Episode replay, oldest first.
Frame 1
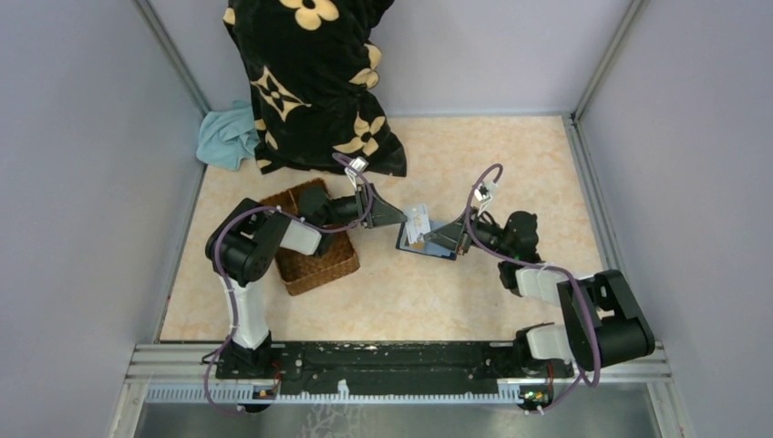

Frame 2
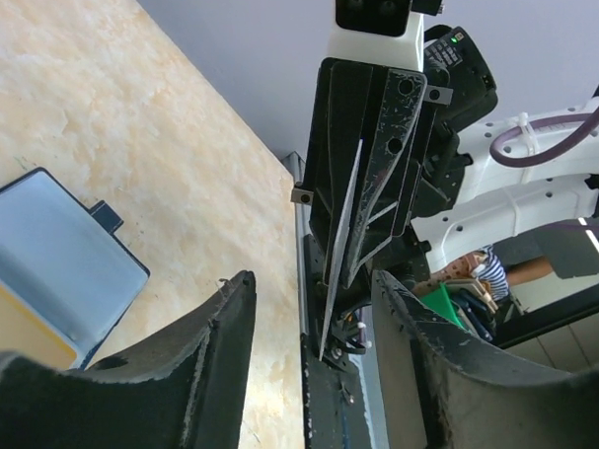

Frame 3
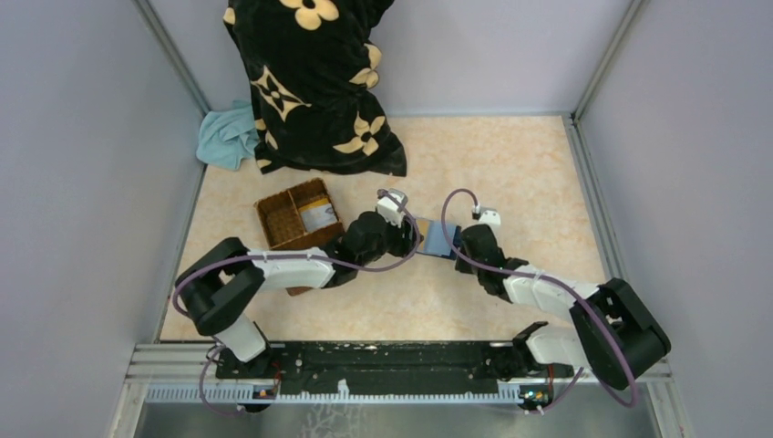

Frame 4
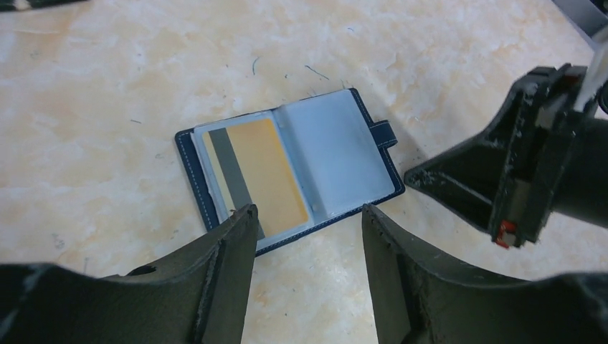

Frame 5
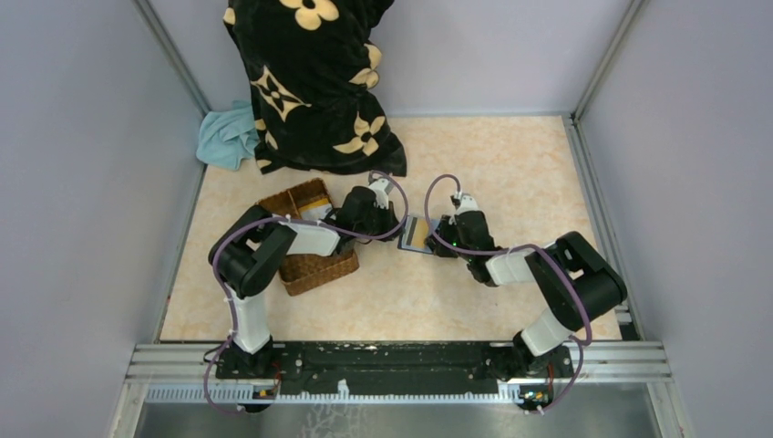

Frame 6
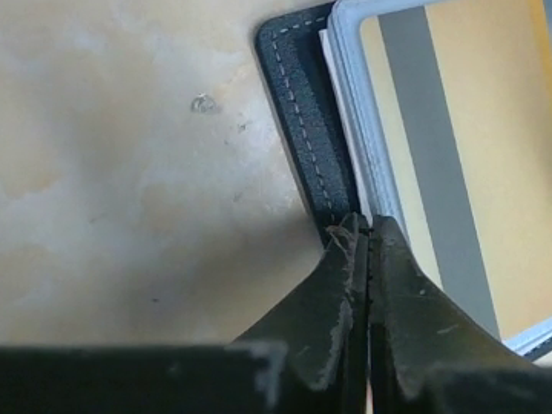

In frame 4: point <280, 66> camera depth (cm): 27
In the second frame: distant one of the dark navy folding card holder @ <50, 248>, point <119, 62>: point <119, 62>
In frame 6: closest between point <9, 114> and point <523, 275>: point <9, 114>
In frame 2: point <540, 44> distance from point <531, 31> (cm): 3
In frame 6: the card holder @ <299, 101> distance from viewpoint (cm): 15
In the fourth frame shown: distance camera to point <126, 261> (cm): 20
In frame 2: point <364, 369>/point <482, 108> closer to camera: point <482, 108>
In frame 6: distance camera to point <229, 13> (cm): 14
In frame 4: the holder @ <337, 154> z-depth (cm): 24
